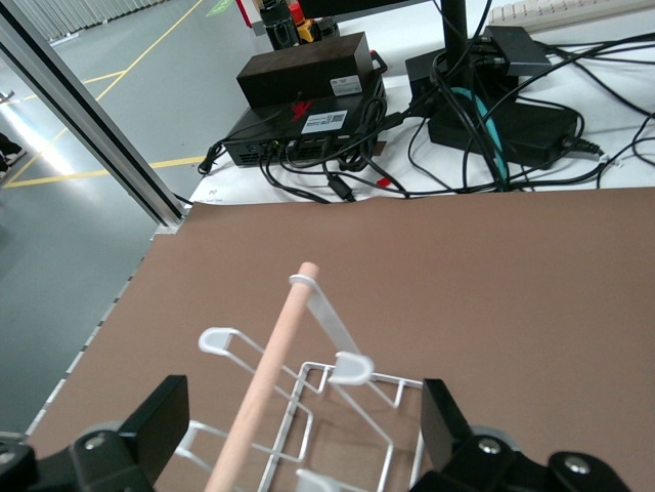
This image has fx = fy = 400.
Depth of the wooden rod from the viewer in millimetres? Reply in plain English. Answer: The wooden rod sits 206 mm from the camera.
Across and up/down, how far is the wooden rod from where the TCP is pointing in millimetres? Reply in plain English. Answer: Before approaching the wooden rod, the arm must first move 39 mm to the left and 46 mm down.
